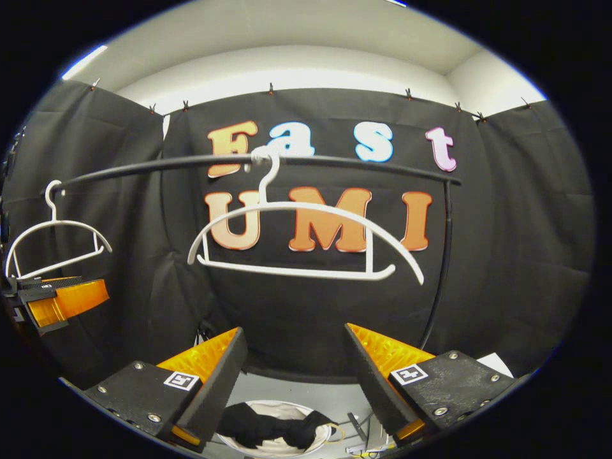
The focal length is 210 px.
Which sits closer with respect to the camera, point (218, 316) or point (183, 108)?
point (183, 108)

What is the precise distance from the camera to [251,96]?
928 mm

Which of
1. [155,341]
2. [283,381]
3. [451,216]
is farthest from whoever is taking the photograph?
[283,381]

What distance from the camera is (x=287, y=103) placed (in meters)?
0.94

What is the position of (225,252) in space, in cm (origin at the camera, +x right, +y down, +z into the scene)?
(-42.7, 14.1, 102.2)

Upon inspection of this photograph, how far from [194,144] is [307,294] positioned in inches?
45.00

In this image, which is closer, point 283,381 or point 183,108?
point 183,108

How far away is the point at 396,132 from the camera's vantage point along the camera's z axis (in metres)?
0.93

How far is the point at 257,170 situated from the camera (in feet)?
3.09

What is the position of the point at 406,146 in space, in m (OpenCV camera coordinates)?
(0.553, -0.509, 0.921)

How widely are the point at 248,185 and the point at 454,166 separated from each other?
1.17 metres

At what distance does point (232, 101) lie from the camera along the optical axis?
92.0cm

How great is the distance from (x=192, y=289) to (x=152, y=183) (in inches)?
29.69

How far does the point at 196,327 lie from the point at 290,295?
0.70m

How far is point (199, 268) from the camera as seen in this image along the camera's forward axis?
107.5 centimetres

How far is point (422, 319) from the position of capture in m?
0.96

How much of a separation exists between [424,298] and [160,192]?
64.81 inches

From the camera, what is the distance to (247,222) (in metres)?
0.98

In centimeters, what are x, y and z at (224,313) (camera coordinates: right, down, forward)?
(-51.0, 60.9, 111.1)

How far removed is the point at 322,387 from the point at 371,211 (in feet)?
4.48

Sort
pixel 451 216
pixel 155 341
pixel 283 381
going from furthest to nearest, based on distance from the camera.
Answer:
pixel 283 381 > pixel 155 341 > pixel 451 216

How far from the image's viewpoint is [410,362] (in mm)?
78
